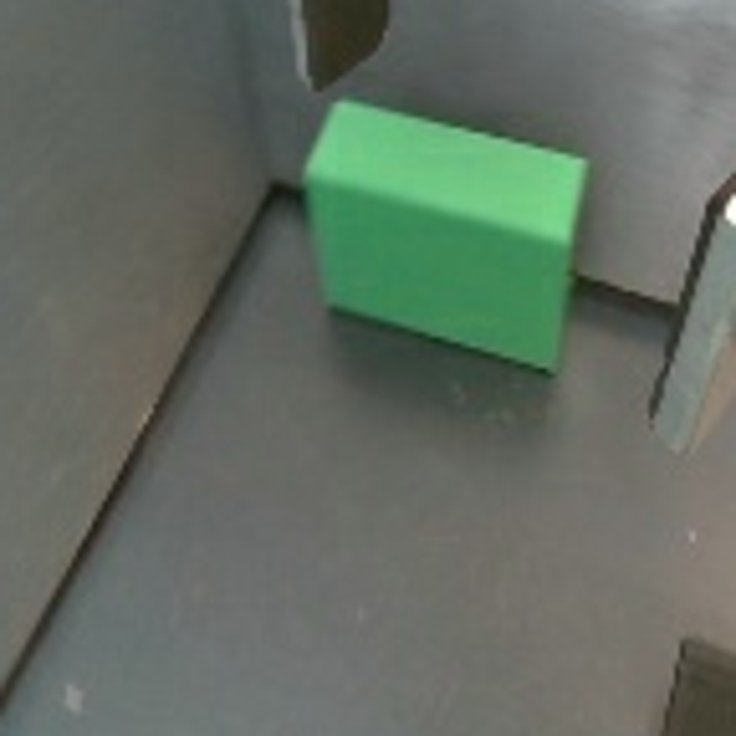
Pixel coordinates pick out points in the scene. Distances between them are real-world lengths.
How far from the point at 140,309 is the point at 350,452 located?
0.093 meters

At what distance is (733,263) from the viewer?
0.350ft

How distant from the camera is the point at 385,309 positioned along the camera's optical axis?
1.093 feet

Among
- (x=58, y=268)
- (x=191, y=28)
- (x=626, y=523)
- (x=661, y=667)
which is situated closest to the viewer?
(x=661, y=667)

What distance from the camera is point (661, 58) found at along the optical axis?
311 mm

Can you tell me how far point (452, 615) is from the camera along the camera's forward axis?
0.278 metres

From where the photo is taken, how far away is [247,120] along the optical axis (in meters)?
0.371

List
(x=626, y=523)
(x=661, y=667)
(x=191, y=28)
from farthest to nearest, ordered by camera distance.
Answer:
(x=191, y=28) > (x=626, y=523) > (x=661, y=667)

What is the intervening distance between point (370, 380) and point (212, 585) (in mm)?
86

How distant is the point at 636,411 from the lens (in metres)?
0.307

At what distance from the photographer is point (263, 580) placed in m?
0.292

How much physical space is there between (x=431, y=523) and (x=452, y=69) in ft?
0.483

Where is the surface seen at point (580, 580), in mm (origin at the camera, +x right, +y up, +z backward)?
(75, -56, -278)

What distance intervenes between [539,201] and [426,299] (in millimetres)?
58

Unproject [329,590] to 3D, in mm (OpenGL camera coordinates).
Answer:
(-13, -59, -287)

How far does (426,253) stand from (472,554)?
0.086m

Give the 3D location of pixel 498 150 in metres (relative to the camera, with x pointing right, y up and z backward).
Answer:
(0.049, 0.061, -0.297)

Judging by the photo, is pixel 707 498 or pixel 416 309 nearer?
pixel 707 498

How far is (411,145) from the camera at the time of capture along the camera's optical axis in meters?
0.303

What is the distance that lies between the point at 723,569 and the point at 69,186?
10.40 inches

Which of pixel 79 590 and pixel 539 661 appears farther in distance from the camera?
pixel 79 590

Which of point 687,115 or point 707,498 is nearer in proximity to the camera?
point 707,498

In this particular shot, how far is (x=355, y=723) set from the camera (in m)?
0.264
